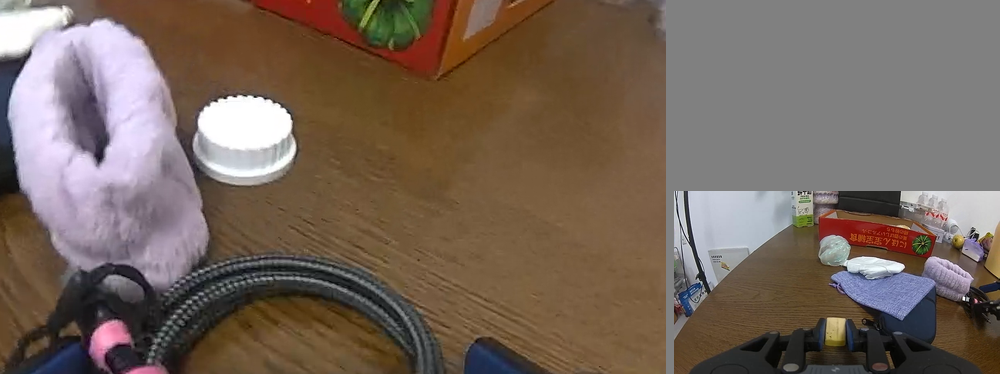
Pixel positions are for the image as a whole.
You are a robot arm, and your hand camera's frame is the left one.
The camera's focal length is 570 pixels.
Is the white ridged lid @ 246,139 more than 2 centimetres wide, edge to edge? Yes
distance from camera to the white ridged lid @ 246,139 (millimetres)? ~213 millimetres
